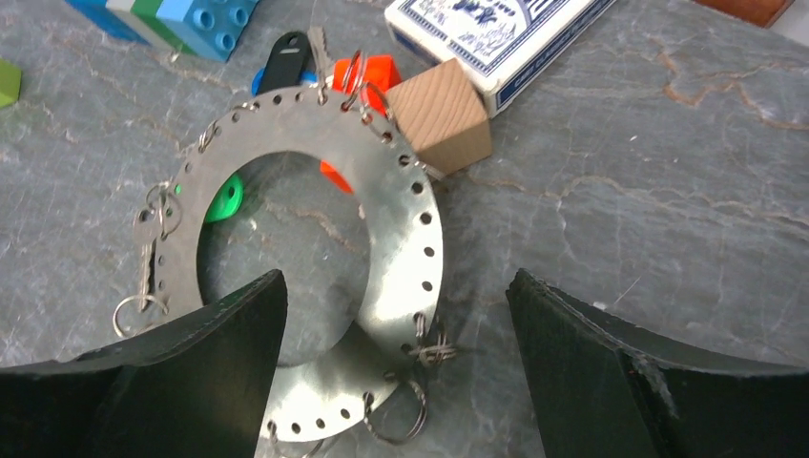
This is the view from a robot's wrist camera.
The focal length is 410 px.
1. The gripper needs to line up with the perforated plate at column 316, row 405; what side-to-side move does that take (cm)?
3 cm left.
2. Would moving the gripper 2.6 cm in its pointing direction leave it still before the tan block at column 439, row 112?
Yes.
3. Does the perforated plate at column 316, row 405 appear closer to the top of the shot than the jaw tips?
No.
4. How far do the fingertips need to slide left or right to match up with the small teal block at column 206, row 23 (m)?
0.10 m left.
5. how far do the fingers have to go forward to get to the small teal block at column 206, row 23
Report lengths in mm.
127 mm.
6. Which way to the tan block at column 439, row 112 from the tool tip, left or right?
Right.
